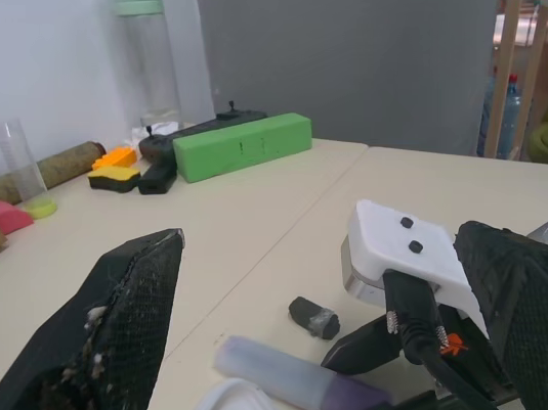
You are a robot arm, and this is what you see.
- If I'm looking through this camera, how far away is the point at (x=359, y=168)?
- around 0.564 metres
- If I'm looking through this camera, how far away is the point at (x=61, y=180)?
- around 0.614 metres
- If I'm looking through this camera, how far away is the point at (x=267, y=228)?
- around 0.435 metres
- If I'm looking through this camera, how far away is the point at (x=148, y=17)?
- around 0.659 metres
